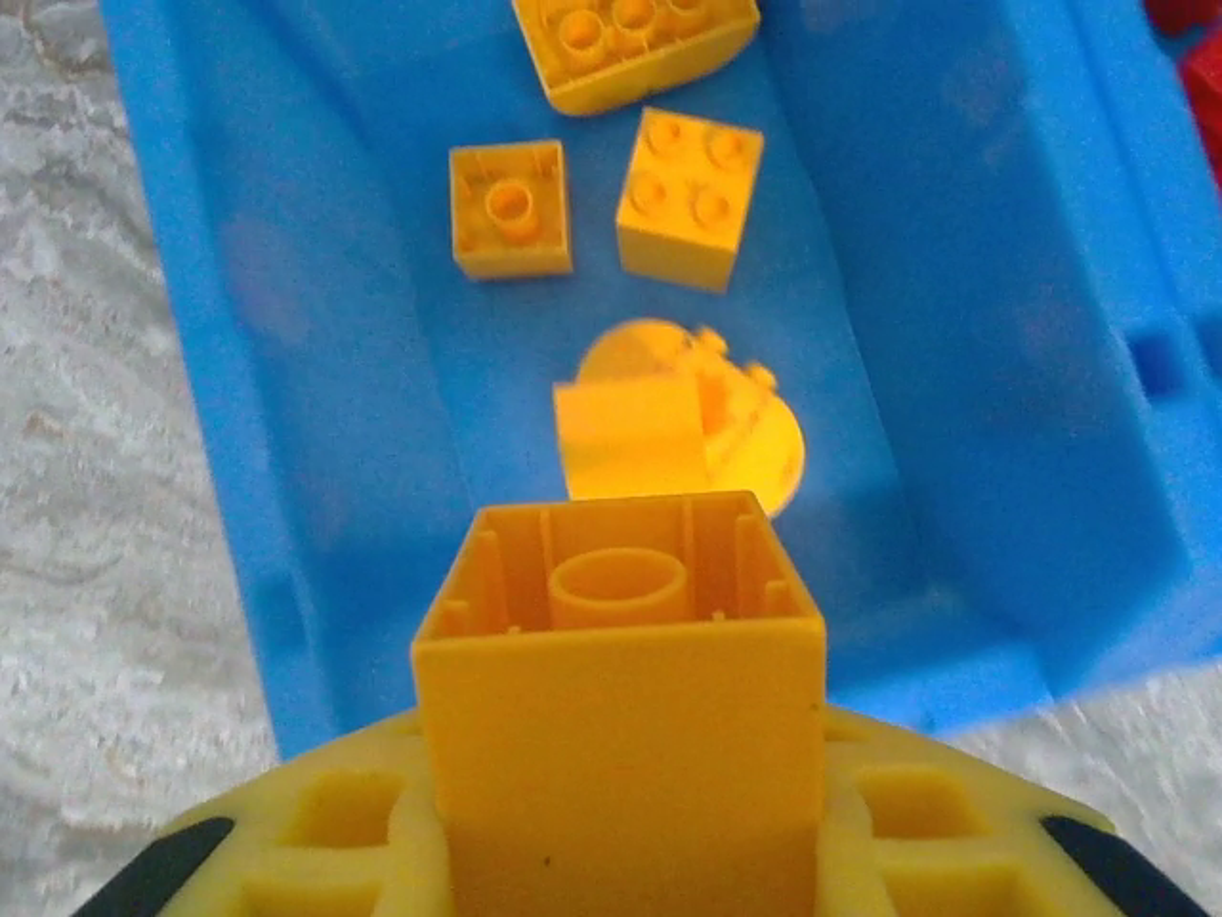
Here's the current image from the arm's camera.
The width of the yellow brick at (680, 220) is 3.2 cm.
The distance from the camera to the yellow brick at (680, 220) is 19.2 cm.
